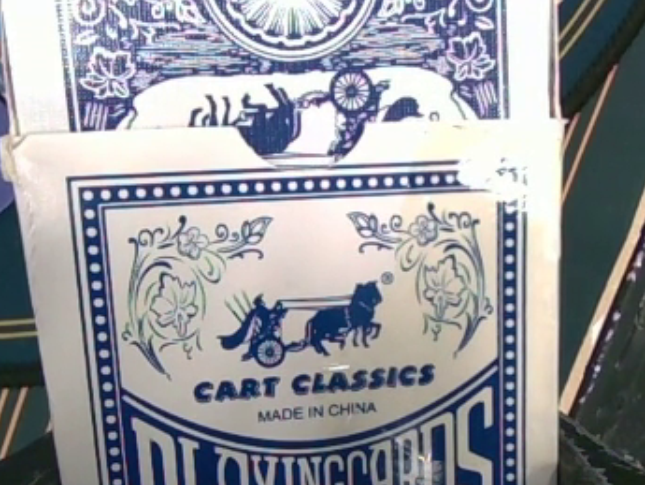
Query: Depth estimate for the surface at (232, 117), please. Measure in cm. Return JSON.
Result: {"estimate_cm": 9.2}
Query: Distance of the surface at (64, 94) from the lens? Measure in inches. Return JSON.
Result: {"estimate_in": 3.6}
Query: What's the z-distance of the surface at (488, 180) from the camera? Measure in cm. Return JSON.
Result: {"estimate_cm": 9.6}
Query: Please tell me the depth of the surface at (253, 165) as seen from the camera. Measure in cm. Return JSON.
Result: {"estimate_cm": 9.3}
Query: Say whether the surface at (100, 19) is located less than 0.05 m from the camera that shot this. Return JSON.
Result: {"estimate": false}
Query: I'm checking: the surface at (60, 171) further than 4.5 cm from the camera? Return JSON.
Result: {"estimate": true}
